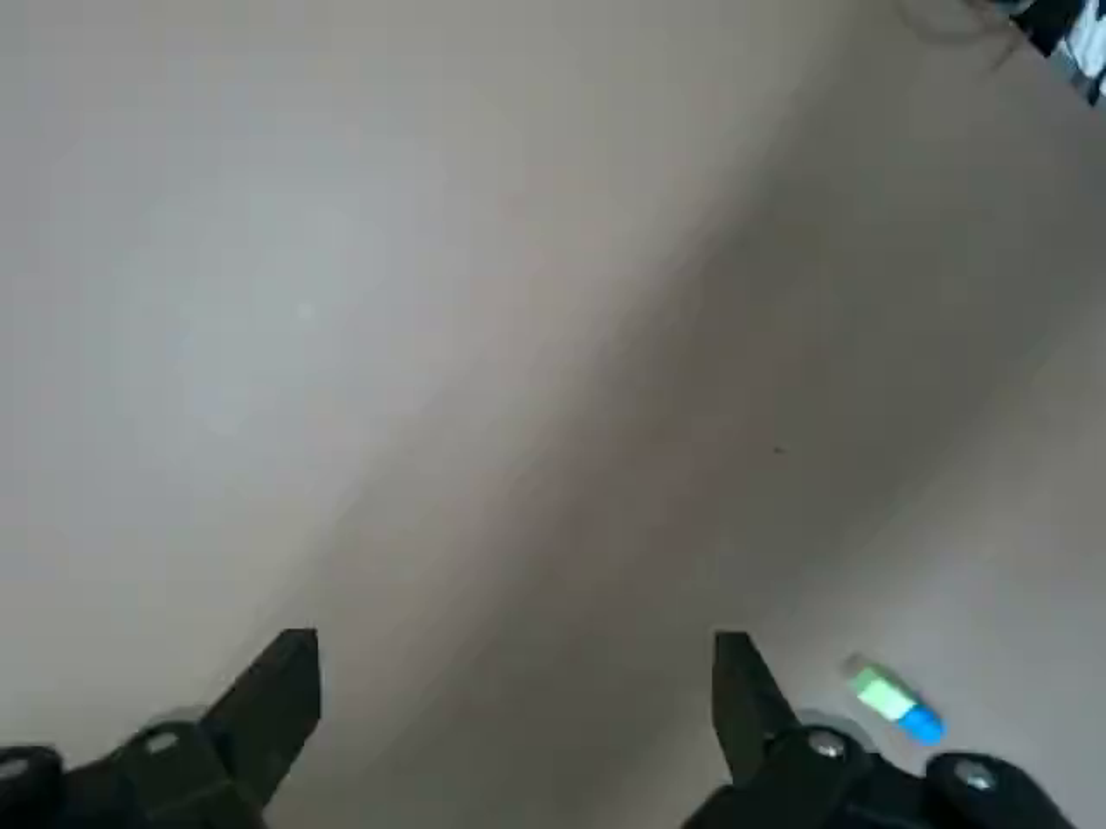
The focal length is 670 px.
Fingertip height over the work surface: 32.6 centimetres.
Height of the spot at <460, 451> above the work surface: 0.0 centimetres.
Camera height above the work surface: 46.3 centimetres.
